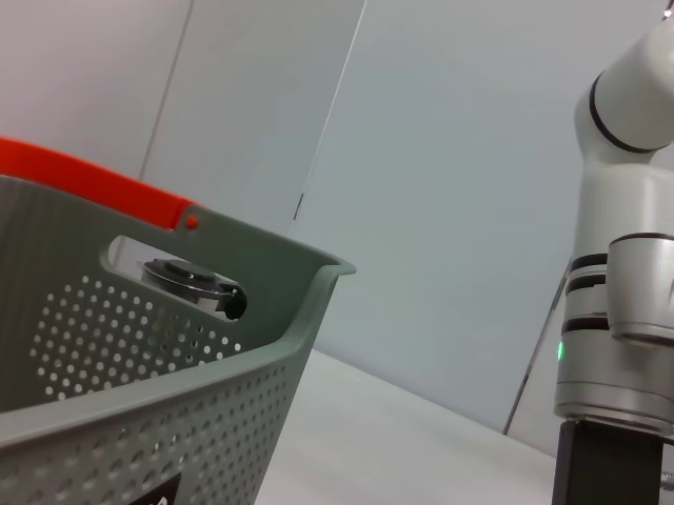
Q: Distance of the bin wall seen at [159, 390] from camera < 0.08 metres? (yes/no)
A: no
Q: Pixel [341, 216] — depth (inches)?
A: The depth is 35.9 inches.
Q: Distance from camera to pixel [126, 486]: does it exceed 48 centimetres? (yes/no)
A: no
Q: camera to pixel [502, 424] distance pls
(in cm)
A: It's 81.8 centimetres away.
